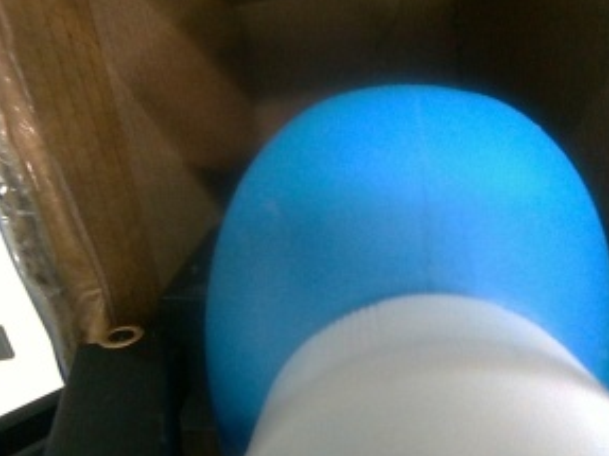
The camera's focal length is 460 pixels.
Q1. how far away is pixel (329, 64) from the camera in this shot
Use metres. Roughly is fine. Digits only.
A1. 0.20

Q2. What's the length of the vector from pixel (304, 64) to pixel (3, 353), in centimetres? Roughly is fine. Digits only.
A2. 24

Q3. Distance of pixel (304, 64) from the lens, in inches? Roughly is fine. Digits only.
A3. 8

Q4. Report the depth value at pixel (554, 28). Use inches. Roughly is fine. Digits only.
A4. 5

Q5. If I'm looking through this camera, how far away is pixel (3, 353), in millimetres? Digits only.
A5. 275

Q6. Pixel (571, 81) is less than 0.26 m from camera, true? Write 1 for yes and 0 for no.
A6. 1

